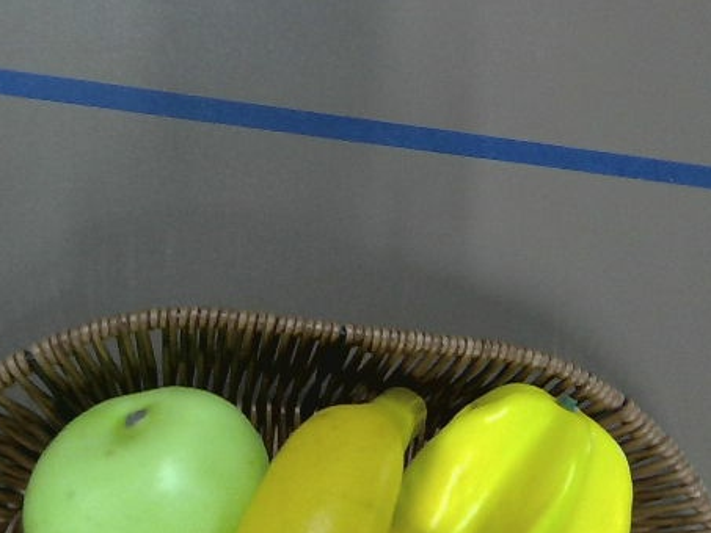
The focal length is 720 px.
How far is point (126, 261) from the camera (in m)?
0.281
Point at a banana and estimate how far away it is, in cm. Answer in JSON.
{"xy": [316, 524], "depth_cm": 18.6}
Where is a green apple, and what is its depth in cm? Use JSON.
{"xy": [137, 496], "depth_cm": 20.5}
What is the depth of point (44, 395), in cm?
24.4
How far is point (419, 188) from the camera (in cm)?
30.1
